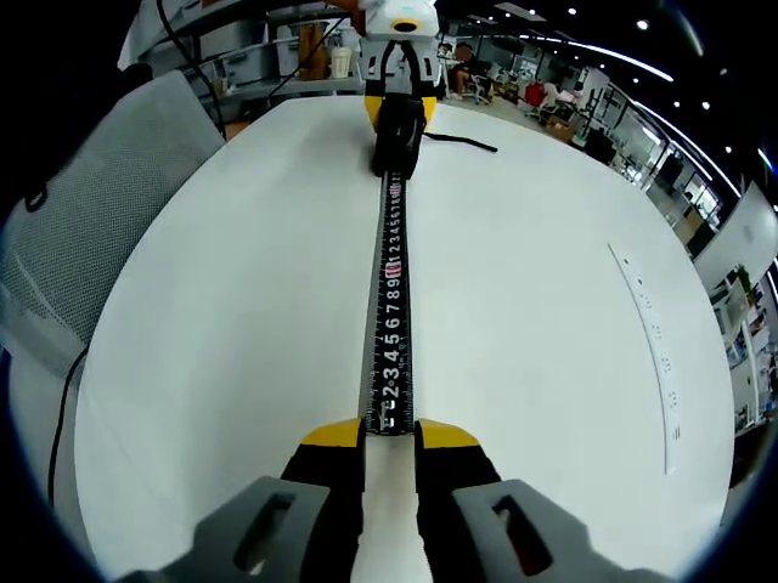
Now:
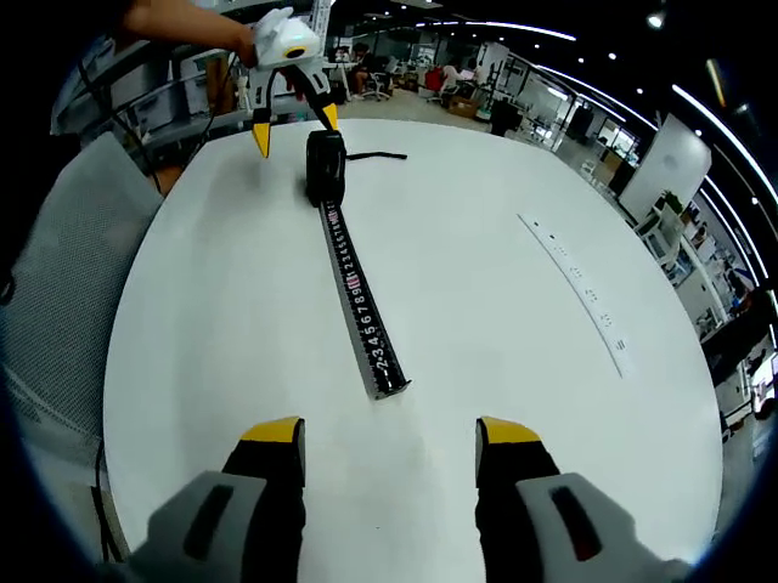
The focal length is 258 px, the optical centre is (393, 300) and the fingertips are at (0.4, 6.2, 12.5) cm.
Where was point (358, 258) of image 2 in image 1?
[407, 241]
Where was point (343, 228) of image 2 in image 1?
[402, 205]
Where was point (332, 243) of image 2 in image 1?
[384, 219]
